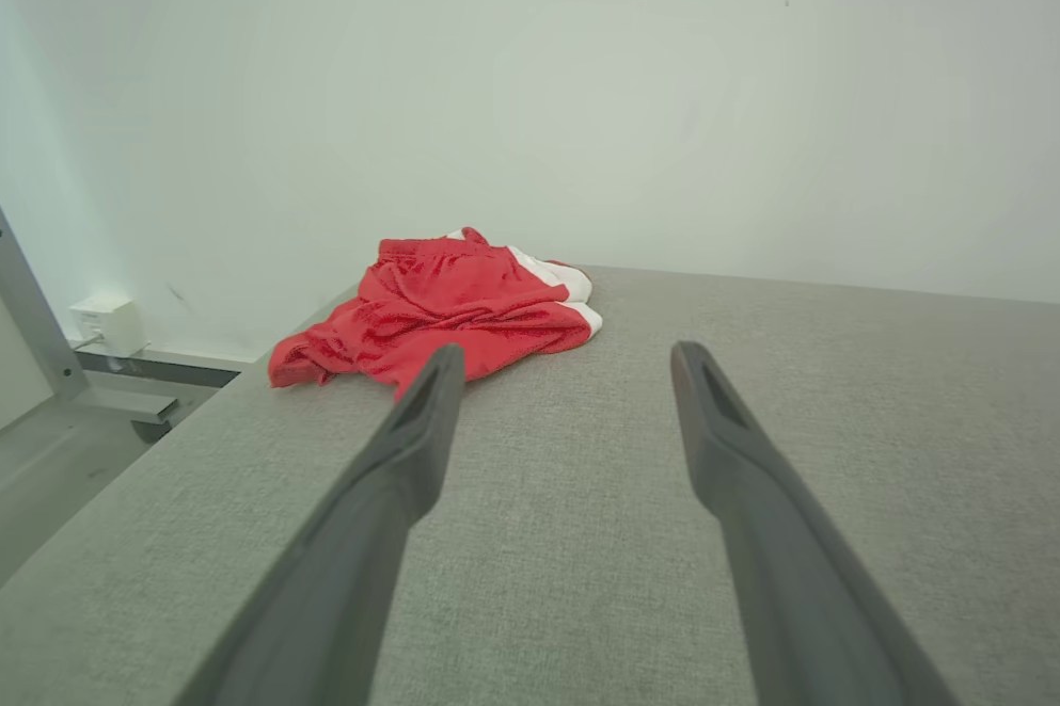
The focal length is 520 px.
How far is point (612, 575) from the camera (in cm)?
22.0
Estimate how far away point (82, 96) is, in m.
0.69
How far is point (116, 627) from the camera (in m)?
0.20
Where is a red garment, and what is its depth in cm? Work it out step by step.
Location: (459, 291)
Endpoints: (275, 348), (579, 271)
Span in the image = sqrt((579 - 275)^2 + (348 - 271)^2) = 314 px
True span ≈ 23.1 cm
Distance = focal length * true span / span in the image = 520 * 23.1 / 314 = 38.3 cm
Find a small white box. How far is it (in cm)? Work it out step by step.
Location: (104, 315)
Endpoints: (98, 295), (122, 356)
Span in the image = sqrt((122 - 98)^2 + (356 - 295)^2) = 66 px
True span ≈ 10.7 cm
Distance = focal length * true span / span in the image = 520 * 10.7 / 66 = 84.3 cm
